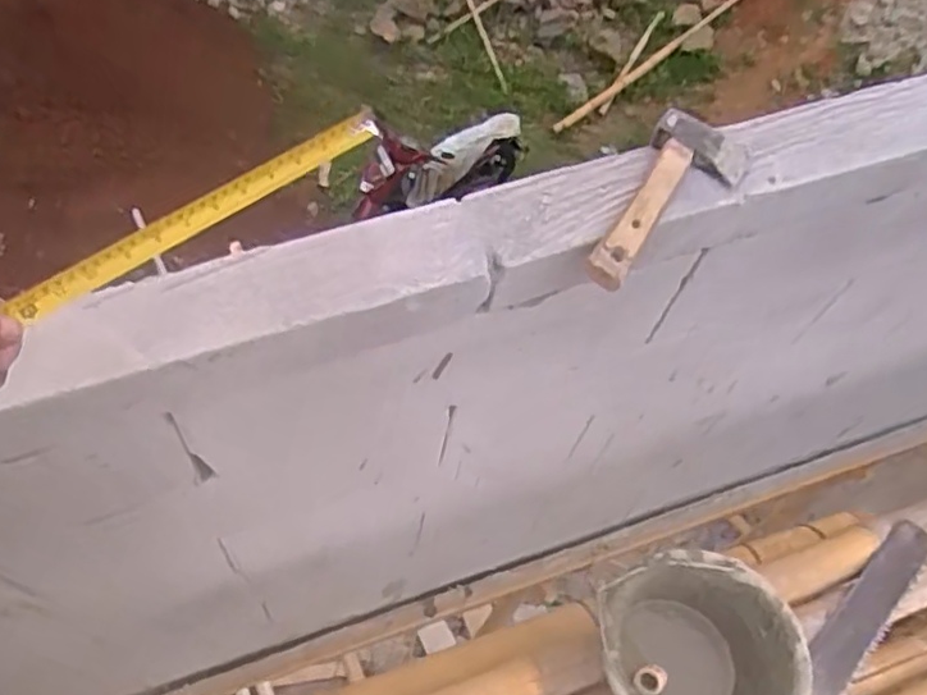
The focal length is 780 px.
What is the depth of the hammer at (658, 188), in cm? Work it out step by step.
Edges: (698, 119), (611, 289)
Physical size parallel to the image plane ≈ 18.8 cm
Apparent size = √((698 - 611)² + (289 - 119)²) = 191 px
Distance = focal length · physical size / apparent size = 780 · 18.8 / 191 = 76.8 cm
